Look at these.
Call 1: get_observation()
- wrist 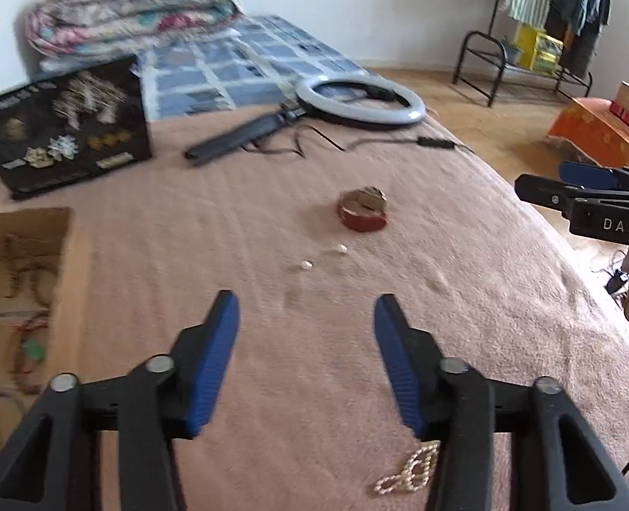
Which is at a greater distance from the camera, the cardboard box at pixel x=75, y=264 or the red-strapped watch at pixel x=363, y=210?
The red-strapped watch.
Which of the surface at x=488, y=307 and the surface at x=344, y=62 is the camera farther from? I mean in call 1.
The surface at x=344, y=62.
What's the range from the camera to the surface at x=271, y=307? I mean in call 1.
29.4 centimetres.
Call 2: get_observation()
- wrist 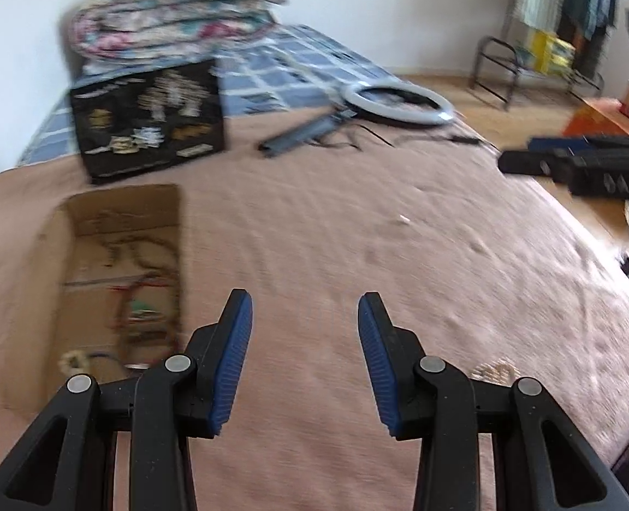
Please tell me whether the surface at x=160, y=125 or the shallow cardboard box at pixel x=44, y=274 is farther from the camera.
The surface at x=160, y=125.
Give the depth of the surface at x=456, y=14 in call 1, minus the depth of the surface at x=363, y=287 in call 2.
121.0 centimetres.
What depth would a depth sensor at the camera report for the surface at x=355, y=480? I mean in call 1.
20.4 centimetres.
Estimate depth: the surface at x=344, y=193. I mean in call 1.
38.0 centimetres.
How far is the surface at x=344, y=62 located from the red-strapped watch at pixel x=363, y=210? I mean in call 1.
64.2 centimetres.
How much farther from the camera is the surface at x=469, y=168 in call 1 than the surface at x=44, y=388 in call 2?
26.2 centimetres.
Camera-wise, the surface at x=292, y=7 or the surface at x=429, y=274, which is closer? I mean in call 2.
The surface at x=429, y=274.
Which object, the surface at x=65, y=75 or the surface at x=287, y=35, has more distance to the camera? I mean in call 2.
The surface at x=287, y=35.
